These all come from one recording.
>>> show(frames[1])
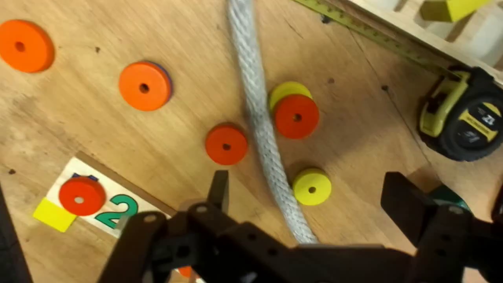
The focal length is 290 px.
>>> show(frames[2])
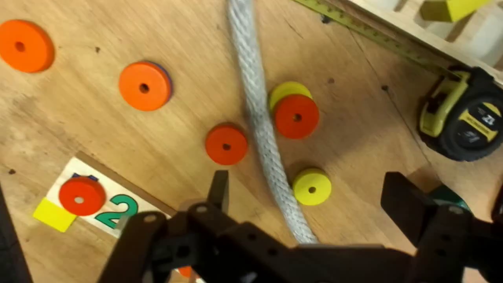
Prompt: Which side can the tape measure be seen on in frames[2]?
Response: right

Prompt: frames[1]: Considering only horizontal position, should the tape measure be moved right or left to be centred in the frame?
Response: left

